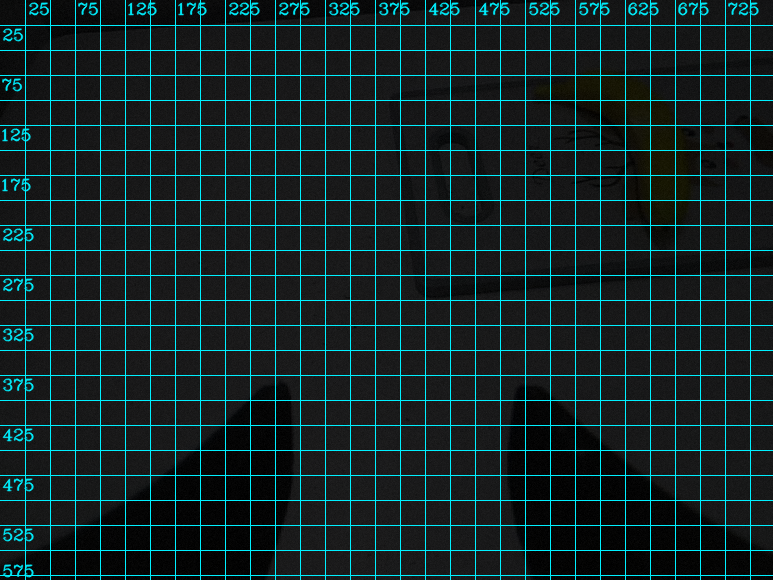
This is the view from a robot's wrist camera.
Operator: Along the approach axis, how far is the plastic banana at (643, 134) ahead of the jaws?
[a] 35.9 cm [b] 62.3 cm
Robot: a
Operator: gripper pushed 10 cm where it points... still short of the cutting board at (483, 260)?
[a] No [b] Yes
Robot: b
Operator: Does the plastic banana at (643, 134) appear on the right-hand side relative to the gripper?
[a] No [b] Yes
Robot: b
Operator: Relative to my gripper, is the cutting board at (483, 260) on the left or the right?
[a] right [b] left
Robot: a
